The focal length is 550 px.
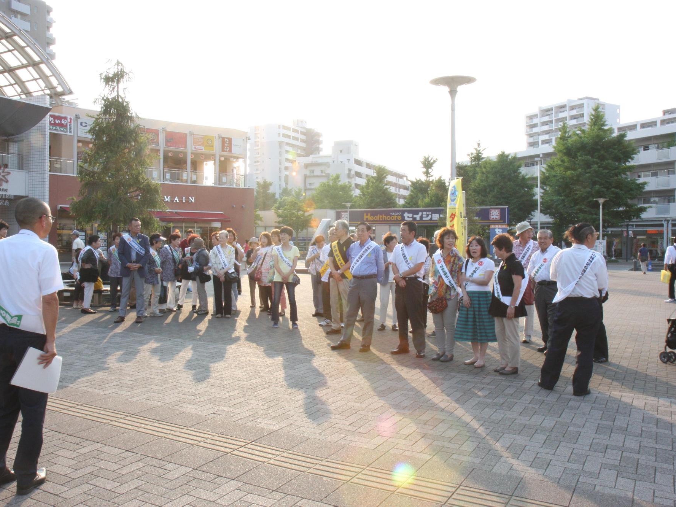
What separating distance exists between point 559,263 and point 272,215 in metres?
60.7

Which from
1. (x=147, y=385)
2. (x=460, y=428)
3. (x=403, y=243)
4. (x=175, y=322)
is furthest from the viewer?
(x=175, y=322)

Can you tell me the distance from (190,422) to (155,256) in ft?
22.4

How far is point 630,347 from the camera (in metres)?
8.60

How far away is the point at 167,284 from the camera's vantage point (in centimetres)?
1346

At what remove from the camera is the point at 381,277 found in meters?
8.47

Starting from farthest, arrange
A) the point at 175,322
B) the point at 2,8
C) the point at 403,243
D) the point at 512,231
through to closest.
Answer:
the point at 2,8, the point at 512,231, the point at 175,322, the point at 403,243

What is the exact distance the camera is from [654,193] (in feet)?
178

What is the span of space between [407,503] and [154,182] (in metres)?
17.6

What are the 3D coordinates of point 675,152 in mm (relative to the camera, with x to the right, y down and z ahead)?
(31124, -9305, 51715)

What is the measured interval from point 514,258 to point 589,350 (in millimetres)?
1433

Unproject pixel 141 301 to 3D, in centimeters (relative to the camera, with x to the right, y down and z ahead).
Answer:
(-391, 95, 1086)

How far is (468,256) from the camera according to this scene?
7.34m

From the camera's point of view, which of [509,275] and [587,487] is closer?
[587,487]

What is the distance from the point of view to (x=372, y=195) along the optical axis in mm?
65249

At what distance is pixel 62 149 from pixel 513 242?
3337 centimetres

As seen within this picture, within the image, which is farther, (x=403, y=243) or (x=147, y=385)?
(x=403, y=243)

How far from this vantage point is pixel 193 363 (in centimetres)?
731

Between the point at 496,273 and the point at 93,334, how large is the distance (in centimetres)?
671

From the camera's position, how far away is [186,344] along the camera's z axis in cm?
868

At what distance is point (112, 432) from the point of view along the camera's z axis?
467 cm

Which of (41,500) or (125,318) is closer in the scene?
(41,500)

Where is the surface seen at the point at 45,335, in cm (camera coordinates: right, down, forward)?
(-193, 54, 359)
